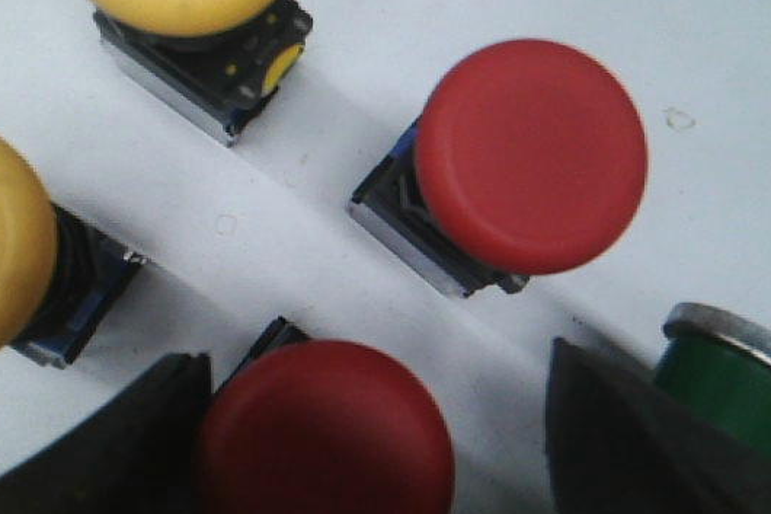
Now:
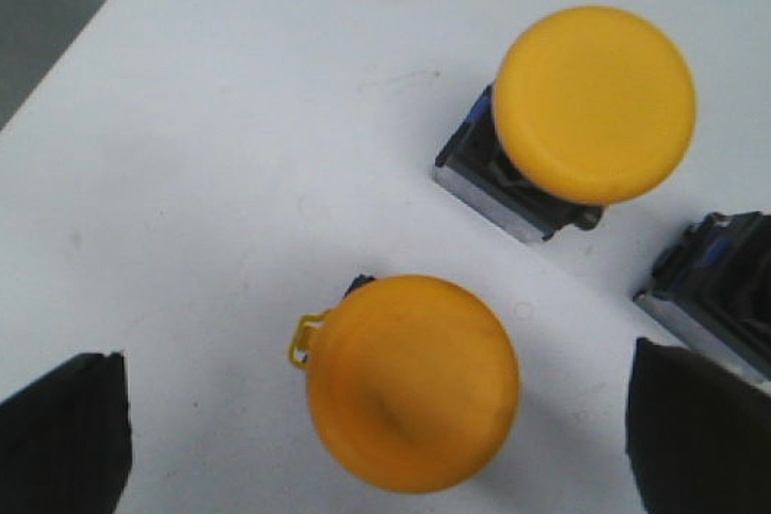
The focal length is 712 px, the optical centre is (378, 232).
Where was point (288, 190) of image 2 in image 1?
out of view
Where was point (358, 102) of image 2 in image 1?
out of view
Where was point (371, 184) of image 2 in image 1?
[46, 72]
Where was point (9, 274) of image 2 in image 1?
out of view
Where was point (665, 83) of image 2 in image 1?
out of view
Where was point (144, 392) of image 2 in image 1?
out of view
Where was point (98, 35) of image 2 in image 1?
out of view
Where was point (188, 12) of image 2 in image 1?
out of view
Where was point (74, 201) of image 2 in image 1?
out of view
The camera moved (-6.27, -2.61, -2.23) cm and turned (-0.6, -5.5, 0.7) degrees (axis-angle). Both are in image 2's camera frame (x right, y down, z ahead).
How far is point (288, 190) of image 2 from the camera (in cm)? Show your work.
Match in image 1: out of view, so can't triangulate
Estimated depth ≈ 20.3 cm
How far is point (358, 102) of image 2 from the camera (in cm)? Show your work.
Match in image 1: out of view, so can't triangulate
Estimated depth ≈ 20.8 cm
